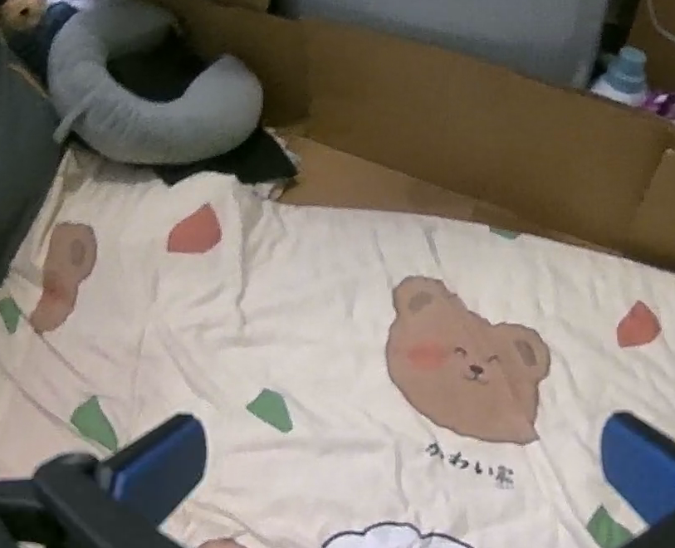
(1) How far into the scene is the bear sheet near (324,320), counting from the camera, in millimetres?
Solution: 727 millimetres
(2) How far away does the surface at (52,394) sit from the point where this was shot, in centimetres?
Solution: 65.3 centimetres
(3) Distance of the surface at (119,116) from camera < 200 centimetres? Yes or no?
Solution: yes
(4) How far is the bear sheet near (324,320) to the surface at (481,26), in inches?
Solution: 16.9 inches
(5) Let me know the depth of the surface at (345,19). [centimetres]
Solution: 81.0 centimetres
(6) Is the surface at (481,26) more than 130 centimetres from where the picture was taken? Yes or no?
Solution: no
